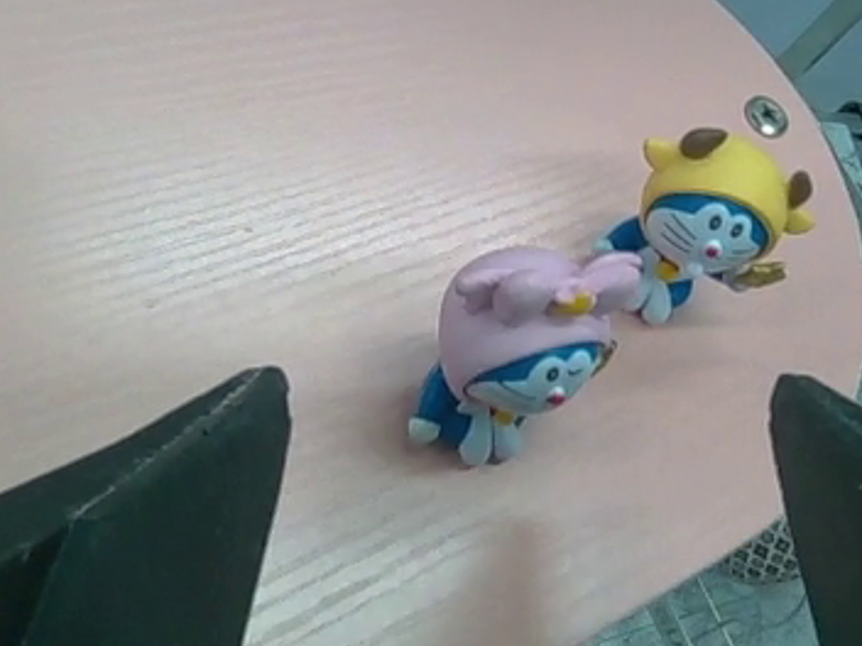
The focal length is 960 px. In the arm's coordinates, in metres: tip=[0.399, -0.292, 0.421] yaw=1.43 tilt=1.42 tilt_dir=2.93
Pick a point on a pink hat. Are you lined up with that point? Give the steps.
Pink hat: pixel (515, 304)
Where the gripper would land if it went straight down: (512, 407)
Offset right in the picture ≈ -0.006 m
Offset up in the picture ≈ 0.011 m
Picture right, in the arm's axes = (cos(yaw), sin(yaw)) = (cos(1.43), sin(1.43)) = (0.140, 0.990)
Picture up, in the arm's axes = (-sin(yaw), cos(yaw)) = (-0.990, 0.140)
Move = offset right × picture right + offset up × picture up = -0.006 × (0.140, 0.990) + 0.011 × (-0.990, 0.140) = (-0.012, -0.004) m
Target = tip + move = (0.399, -0.292) + (-0.012, -0.004) = (0.387, -0.296) m
Distance to move = √((-0.012)² + (-0.004)²) = 0.013 m
Lined up (within 0.02 m)? 0.013 < 0.02, so yes
